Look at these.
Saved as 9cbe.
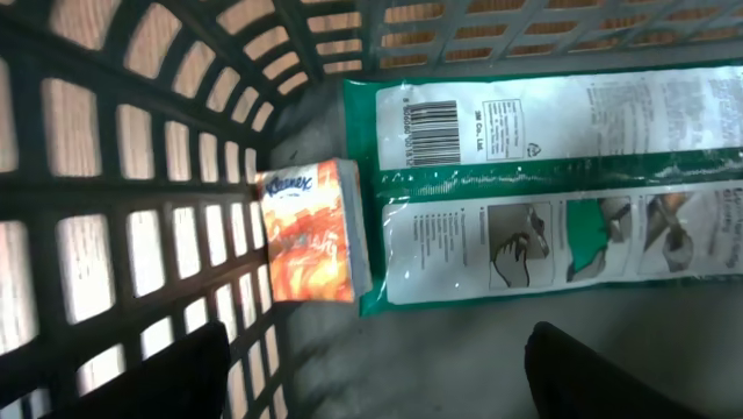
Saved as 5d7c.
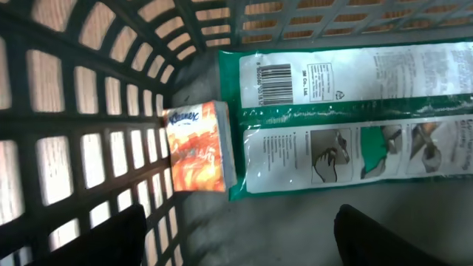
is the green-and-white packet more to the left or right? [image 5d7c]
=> right
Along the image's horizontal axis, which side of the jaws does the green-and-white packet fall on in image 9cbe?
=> right
